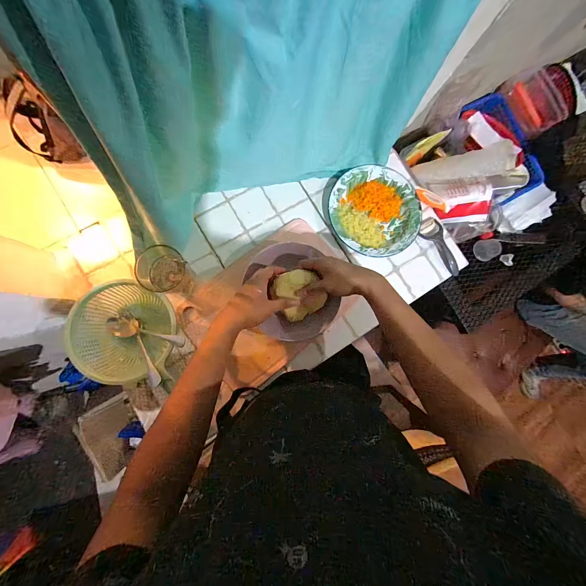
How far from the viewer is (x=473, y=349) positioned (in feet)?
3.736

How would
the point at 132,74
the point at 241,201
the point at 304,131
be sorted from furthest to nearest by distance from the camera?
the point at 241,201 > the point at 304,131 > the point at 132,74

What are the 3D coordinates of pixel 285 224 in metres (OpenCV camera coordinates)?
(-0.016, -0.155, 0.605)

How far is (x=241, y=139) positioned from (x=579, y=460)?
2.302 meters

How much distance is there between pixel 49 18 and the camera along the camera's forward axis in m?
0.156

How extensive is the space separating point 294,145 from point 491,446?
18.98 inches

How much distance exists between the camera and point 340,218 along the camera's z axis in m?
0.606

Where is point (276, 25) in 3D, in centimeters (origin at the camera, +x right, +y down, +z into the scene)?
(-1.5, -24.3, 24.3)

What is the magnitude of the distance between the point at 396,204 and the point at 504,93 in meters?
0.577

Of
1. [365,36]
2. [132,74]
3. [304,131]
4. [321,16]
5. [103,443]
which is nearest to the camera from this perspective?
[132,74]

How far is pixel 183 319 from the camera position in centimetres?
55.5

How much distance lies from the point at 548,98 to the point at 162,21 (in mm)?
1123

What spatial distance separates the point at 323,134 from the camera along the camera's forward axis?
17.88 inches

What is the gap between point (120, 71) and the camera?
0.194 meters

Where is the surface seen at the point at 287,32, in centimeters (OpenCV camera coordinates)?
(-0.5, -24.3, 24.8)

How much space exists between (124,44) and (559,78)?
128.8 centimetres

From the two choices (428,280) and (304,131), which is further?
(428,280)

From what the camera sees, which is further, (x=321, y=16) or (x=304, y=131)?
(x=304, y=131)

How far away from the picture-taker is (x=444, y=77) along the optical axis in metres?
0.573

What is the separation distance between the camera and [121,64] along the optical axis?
0.192 meters

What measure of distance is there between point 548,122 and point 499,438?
1.008 m

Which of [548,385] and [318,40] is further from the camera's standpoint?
[548,385]

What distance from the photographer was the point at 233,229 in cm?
59.1
